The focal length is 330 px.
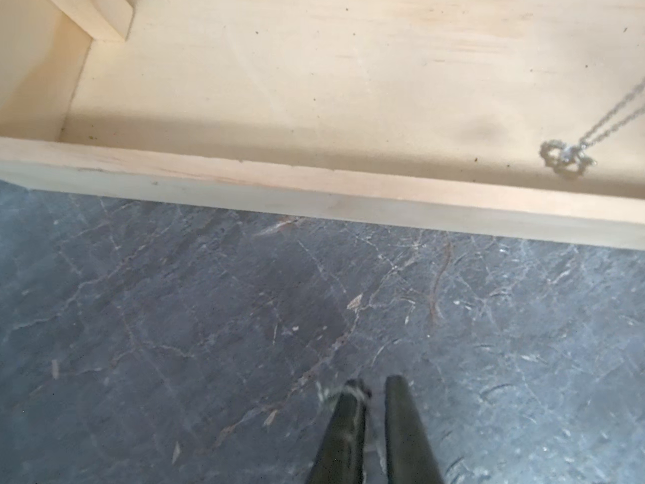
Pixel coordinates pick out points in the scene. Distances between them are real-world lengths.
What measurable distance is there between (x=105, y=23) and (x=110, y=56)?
13 mm

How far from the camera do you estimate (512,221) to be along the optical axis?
102 mm

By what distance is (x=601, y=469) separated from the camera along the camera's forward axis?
11.0cm

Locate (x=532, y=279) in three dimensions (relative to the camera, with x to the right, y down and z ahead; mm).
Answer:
(82, 14, 122)

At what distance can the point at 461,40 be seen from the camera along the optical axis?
5.44 inches

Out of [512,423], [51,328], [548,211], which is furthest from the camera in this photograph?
[51,328]

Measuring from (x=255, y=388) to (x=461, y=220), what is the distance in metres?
0.093

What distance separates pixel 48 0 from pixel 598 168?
0.226 m

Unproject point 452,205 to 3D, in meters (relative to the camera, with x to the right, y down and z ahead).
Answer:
(0.039, -0.010, 0.095)

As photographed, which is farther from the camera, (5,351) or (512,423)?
(5,351)

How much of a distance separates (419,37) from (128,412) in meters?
0.182

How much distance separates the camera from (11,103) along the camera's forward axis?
0.436 ft

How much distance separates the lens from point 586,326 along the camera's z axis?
11.6 cm

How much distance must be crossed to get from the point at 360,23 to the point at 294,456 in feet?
0.546

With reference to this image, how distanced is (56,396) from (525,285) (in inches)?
6.95

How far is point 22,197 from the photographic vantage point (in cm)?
15.4

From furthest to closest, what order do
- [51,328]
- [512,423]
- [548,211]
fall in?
[51,328], [512,423], [548,211]

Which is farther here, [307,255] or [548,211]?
[307,255]

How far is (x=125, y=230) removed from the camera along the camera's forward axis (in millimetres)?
146

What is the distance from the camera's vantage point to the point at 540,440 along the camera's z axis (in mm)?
114

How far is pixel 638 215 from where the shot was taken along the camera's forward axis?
87mm

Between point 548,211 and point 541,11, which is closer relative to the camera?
point 548,211

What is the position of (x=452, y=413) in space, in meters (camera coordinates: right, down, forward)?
(0.047, 0.057, 0.119)
